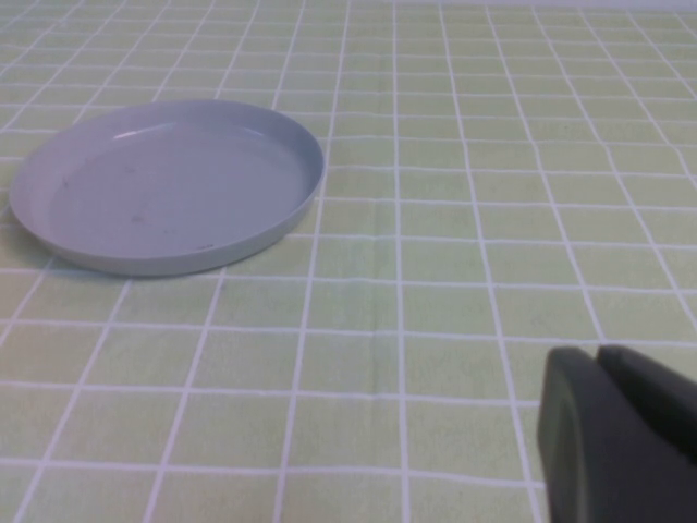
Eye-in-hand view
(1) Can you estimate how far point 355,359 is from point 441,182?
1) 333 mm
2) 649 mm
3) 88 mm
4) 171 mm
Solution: 4
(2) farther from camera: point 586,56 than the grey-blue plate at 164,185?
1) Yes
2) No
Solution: 1
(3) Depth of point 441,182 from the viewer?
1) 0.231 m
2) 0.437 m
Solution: 2
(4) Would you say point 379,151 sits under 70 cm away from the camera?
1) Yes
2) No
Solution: 1
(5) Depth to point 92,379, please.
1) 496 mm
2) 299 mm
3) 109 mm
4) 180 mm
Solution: 2
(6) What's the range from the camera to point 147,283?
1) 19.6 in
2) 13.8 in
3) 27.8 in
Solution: 2
